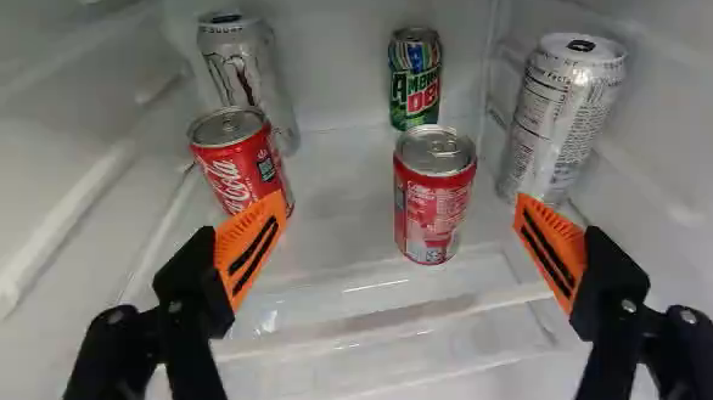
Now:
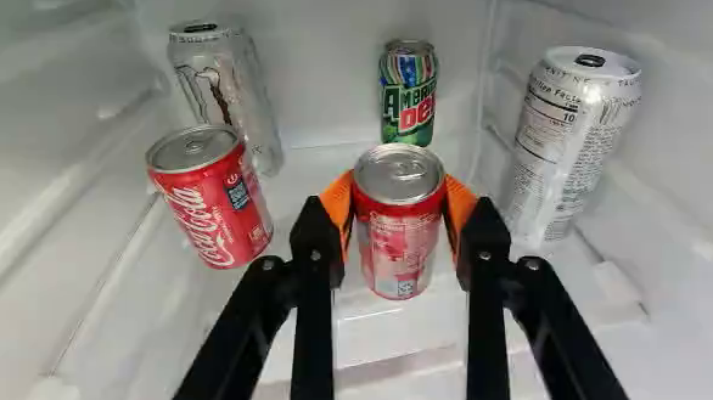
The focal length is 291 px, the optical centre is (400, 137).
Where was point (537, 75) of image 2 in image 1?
[533, 60]
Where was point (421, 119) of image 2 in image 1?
[427, 103]
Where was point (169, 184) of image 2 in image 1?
[209, 157]
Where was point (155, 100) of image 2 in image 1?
[182, 85]
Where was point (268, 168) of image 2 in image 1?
[286, 148]
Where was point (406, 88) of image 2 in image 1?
[414, 73]
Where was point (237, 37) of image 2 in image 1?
[259, 27]
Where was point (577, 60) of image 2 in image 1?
[569, 45]
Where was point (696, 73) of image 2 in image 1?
[674, 56]
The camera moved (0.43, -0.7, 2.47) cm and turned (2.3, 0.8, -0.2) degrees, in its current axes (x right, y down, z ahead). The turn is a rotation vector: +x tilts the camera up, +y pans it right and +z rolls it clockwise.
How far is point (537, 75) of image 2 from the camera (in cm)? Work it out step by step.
Same point in image 1: (533, 60)
Lens distortion: small
Without the rotation = (533, 60) rotated by (-2.3, -0.8, 0.2) degrees = (527, 73)
Parallax in x = 527 - 537 = -10 px
Pixels from centre = 527 - 400 = 127 px
Depth = (focal length · move right - pixels from centre · move ahead) / parallax = (291 · 0.43 - 127 · 2.47) / (-10) = (125.13 - 313.69) / (-10) = -188.56 / (-10) = 18.9 cm
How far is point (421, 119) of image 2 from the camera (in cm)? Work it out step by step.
Same point in image 1: (427, 103)
Lens distortion: small
Without the rotation = (427, 103) rotated by (-2.3, -0.8, 0.2) degrees = (423, 115)
Parallax in y = 115 - 119 = -4 px, too small to triangulate
Estimated depth ≈ 33.3 cm
